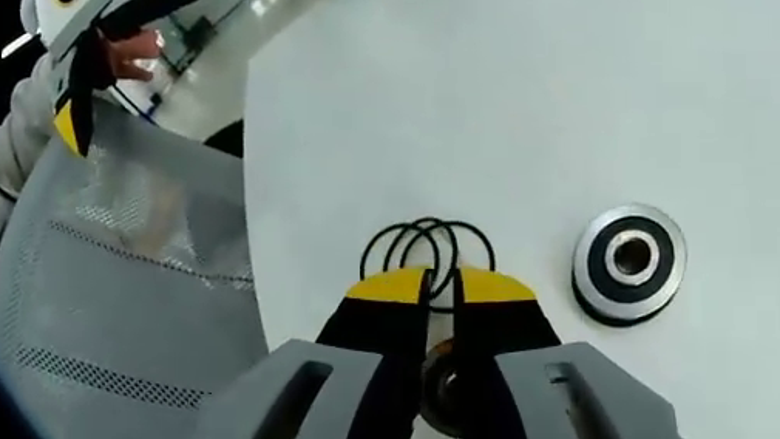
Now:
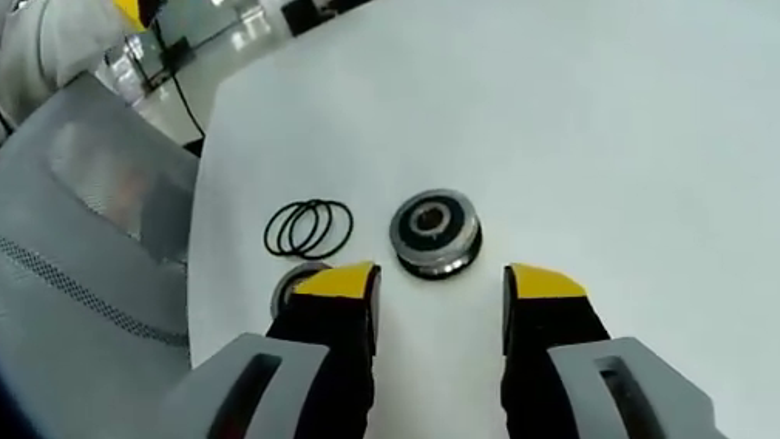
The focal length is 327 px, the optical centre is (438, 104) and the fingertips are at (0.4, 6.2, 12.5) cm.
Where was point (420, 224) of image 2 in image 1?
[618, 269]
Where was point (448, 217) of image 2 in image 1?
[652, 254]
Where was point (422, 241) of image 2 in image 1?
[623, 293]
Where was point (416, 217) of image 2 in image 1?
[605, 257]
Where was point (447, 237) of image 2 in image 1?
[655, 287]
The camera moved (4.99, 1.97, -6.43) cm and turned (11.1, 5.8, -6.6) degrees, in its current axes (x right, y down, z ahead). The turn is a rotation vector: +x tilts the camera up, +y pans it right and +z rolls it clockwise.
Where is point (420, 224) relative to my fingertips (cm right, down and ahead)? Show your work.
Match in image 1: (618, 269)
Lens distortion: too large to triangulate
Estimated depth: about 14.3 cm
Right of the camera: about -0.8 cm
Down from the camera: about 5.5 cm
From the fingertips = (right, down, depth) - fingertips = (-0.8, 5.5, 14.3) - (0.4, 6.2, 12.5) = (-1.2, -0.7, 1.8) cm
Between the fingers? no
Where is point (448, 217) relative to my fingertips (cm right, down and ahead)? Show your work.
Match in image 1: (652, 254)
Lens distortion: too large to triangulate
Estimated depth: about 14.2 cm
Right of the camera: about 0.5 cm
Down from the camera: about 5.1 cm
From the fingertips = (right, down, depth) - fingertips = (0.5, 5.1, 14.2) - (0.4, 6.2, 12.5) = (0.1, -1.1, 1.7) cm
Between the fingers? no
